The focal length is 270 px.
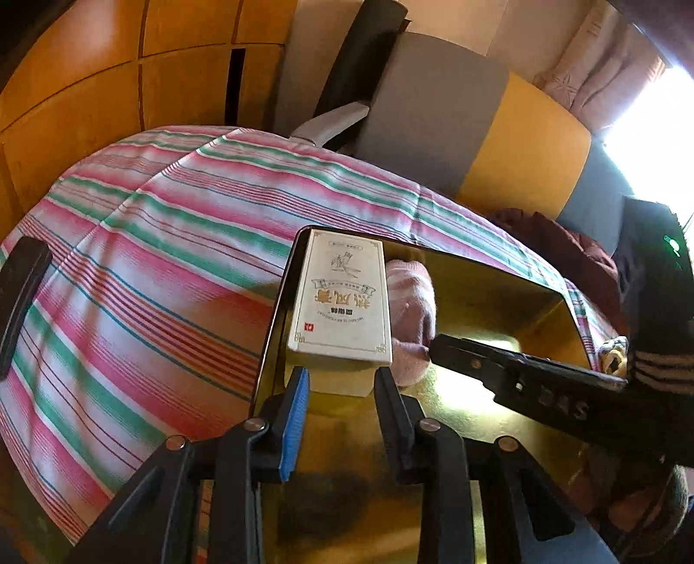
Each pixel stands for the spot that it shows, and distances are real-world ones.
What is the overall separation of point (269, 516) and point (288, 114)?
49.43 inches

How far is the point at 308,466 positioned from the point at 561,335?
9.79 inches

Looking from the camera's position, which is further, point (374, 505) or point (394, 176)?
point (394, 176)

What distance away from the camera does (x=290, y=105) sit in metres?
0.898

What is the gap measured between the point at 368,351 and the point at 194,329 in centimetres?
12.0

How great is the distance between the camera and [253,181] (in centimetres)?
27.2

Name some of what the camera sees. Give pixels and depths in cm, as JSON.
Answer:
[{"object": "cream box", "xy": [343, 299], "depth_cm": 13.7}, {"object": "dark red cloth", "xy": [563, 247], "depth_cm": 43.8}, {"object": "gold metal tin", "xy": [499, 277], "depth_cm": 19.2}, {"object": "striped cloth", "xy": [165, 243], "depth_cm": 19.5}]

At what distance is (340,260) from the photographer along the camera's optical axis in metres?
0.154

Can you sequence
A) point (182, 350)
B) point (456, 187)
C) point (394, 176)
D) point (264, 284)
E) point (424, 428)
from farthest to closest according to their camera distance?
point (456, 187) > point (394, 176) > point (264, 284) > point (182, 350) > point (424, 428)

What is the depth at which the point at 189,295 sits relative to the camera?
17.5 centimetres

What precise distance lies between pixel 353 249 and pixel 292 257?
0.037 m

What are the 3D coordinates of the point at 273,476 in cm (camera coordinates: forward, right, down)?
(6.2, -1.9, 4.9)

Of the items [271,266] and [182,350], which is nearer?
[182,350]

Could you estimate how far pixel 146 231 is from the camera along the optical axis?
0.197m

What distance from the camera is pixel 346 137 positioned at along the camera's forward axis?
74.7 centimetres

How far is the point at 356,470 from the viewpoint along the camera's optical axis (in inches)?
5.33

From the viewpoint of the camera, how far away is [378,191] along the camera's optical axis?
1.036 feet

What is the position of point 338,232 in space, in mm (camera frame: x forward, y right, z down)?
(169, -2, -45)
